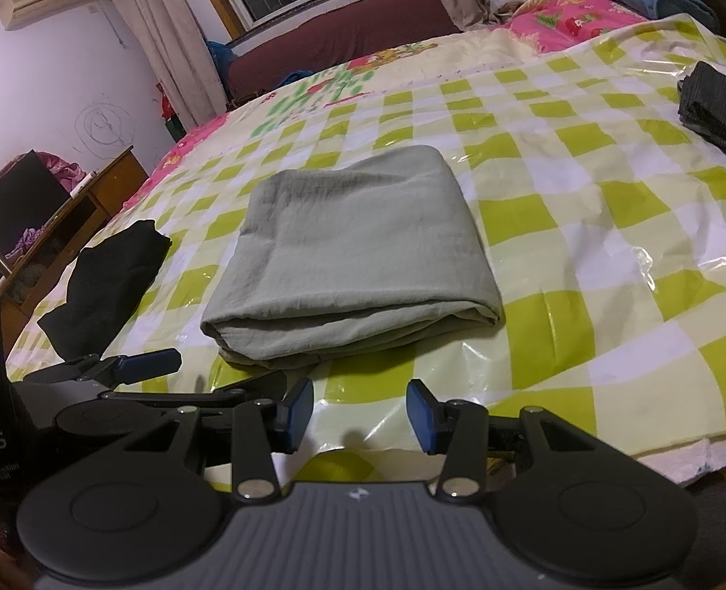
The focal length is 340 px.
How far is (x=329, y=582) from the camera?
33 mm

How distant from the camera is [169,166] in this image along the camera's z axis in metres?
1.086

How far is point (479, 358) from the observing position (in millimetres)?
184

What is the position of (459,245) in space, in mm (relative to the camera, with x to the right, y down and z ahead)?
(63, -32, 222)

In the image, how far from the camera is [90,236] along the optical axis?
1.226 metres

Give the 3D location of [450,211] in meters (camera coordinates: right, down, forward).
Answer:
(0.064, -0.061, 0.248)

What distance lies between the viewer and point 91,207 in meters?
1.282

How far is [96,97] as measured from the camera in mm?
1558

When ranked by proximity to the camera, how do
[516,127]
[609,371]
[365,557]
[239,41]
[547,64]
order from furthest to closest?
[239,41] → [547,64] → [516,127] → [609,371] → [365,557]

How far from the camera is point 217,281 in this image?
0.341 meters

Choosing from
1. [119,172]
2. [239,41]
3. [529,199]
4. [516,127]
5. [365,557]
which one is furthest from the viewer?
[239,41]

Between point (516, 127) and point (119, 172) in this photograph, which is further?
point (119, 172)

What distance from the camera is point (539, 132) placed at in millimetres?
324

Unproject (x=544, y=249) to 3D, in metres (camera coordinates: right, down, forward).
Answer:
(0.123, -0.031, 0.213)

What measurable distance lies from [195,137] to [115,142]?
119.3 cm

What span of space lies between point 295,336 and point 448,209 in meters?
0.143

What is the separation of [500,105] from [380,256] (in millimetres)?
357

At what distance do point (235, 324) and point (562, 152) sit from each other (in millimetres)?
330

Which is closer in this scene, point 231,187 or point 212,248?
point 212,248

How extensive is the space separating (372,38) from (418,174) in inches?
80.12

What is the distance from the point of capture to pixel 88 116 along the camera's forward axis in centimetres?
152.7

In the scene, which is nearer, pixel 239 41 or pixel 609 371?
pixel 609 371

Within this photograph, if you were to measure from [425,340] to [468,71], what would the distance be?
628 millimetres
